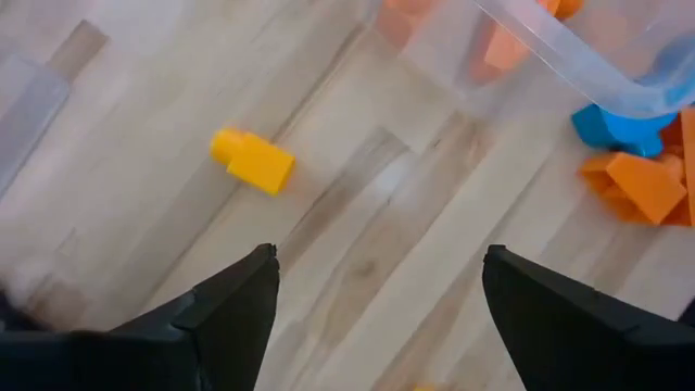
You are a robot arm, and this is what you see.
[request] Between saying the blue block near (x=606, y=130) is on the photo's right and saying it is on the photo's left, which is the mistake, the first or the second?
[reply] the second
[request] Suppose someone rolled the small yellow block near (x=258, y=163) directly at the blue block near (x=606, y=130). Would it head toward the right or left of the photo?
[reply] right
